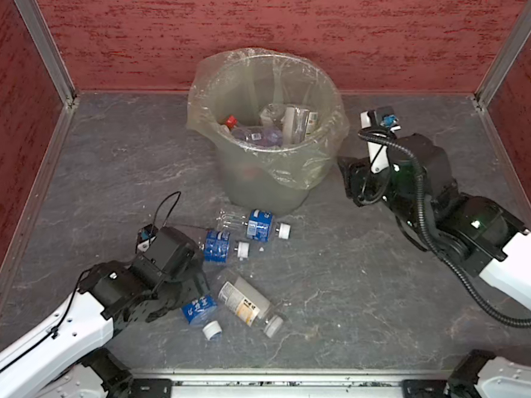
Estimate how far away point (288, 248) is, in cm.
94.9
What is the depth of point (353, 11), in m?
1.056
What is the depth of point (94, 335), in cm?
52.2
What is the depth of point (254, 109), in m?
1.005
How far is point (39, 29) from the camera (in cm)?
108.2
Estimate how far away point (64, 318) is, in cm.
51.5
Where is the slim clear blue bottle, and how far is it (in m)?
(272, 136), 0.958 m
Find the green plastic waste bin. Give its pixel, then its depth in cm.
(246, 105), 100.4 cm
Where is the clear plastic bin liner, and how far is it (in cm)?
(234, 81), 93.9 cm
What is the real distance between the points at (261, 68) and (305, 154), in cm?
24.4
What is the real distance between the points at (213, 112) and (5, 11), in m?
0.567
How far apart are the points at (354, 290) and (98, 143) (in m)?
0.723
